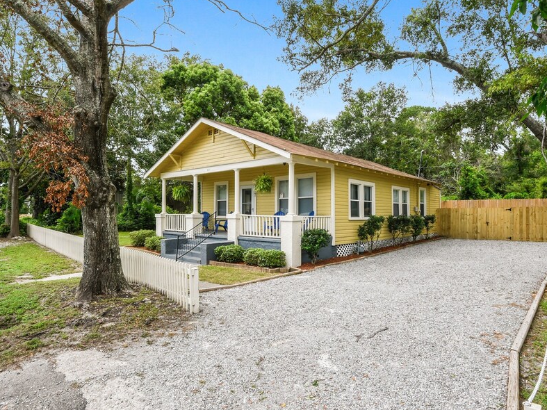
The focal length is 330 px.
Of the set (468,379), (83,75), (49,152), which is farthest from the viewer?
(83,75)

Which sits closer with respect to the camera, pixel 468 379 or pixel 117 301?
pixel 468 379

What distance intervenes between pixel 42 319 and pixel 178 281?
214cm

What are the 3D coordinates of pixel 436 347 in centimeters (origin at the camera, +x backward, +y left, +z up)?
(-409, -208, -182)

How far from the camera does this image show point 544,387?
3142mm

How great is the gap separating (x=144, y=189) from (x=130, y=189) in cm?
170

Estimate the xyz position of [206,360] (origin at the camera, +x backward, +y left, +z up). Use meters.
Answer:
(-3.87, 0.80, -1.86)

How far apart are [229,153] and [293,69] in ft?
15.2

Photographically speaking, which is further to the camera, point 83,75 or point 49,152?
point 83,75

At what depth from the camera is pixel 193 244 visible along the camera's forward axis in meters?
12.7

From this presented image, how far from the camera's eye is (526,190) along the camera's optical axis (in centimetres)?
2132

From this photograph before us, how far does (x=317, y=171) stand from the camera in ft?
40.6

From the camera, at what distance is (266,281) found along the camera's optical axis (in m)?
8.26

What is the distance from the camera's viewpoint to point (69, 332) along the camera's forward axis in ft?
15.8

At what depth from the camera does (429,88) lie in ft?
32.1

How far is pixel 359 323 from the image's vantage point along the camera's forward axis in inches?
198

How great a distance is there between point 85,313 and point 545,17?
6876 mm

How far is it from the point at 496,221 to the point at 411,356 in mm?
16812

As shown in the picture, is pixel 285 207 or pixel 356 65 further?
pixel 285 207

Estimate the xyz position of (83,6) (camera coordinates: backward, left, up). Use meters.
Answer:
(-5.56, 3.18, 3.31)

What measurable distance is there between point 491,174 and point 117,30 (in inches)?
1093

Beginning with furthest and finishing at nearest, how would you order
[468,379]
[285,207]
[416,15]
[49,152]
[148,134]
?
[148,134]
[285,207]
[416,15]
[49,152]
[468,379]

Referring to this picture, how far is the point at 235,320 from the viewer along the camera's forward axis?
528cm
